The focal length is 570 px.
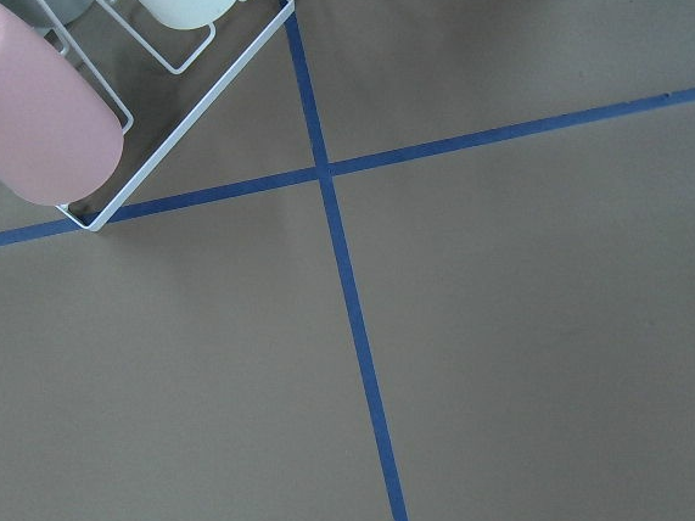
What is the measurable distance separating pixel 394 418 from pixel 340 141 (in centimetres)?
20.3

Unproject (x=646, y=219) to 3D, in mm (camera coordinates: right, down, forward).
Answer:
(220, -30, 420)

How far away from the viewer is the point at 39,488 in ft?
1.257

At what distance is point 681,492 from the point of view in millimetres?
400

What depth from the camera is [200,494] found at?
0.387m

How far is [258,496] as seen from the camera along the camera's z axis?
15.30 inches

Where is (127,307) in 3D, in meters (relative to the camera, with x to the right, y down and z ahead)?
(-0.156, 0.033, 0.398)

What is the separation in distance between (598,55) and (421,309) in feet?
0.770

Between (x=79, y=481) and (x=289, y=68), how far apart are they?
12.96 inches

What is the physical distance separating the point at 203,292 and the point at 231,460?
119 millimetres

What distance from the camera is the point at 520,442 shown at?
1.312ft

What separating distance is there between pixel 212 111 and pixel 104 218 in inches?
4.33

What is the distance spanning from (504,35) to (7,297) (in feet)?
1.344

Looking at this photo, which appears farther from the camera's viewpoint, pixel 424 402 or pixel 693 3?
pixel 693 3

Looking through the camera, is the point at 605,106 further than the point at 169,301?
Yes

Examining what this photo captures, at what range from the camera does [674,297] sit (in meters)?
0.415

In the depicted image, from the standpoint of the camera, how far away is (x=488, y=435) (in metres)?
0.399

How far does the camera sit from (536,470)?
39.8 cm

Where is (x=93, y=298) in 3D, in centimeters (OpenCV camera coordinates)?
(-18.0, 2.7, 39.8)

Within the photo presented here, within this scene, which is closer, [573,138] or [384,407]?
[384,407]

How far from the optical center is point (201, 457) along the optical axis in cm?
39.0
